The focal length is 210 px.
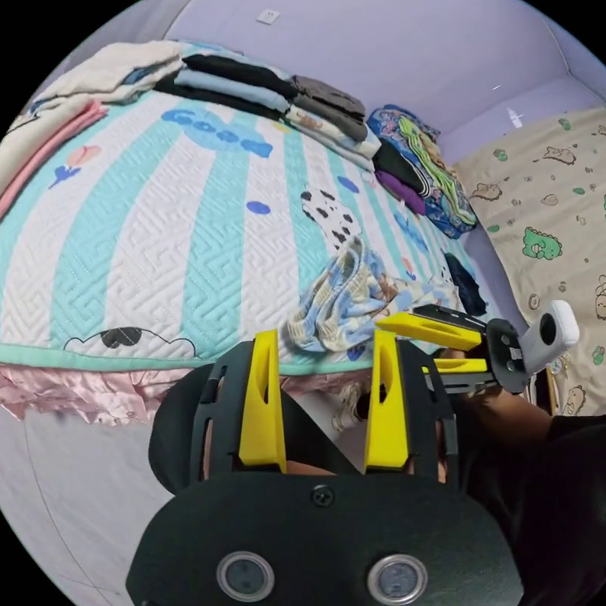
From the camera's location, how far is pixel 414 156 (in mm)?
1288

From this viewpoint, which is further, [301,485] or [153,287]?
[153,287]

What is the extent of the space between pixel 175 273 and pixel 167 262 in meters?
0.019

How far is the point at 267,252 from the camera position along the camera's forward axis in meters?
0.323

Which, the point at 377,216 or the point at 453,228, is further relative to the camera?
the point at 453,228

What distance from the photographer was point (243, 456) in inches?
2.29

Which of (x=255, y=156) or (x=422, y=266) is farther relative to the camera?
(x=422, y=266)

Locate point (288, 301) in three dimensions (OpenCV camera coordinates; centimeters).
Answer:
(-2.2, -0.2, 32.1)

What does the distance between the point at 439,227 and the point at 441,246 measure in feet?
0.935

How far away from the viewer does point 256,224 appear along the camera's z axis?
33.7 cm

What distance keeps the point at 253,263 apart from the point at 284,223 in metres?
0.126

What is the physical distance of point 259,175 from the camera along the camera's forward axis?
408 mm

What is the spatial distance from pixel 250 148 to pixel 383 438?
0.593 meters

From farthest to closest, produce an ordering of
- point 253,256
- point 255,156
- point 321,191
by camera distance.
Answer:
point 321,191
point 255,156
point 253,256

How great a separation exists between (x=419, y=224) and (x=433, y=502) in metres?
1.302

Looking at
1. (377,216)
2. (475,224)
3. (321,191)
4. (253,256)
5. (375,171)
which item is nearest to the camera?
(253,256)

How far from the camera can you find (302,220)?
0.424 meters

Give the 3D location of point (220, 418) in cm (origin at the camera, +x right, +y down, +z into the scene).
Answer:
(-3.3, 4.2, 7.0)

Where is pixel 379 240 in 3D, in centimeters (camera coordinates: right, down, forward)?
(23.8, -20.5, 64.0)

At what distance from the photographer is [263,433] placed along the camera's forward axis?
65 millimetres

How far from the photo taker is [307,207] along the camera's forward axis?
467mm

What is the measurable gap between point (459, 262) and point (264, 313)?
1391 mm

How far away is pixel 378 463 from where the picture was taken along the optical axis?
5.2 centimetres
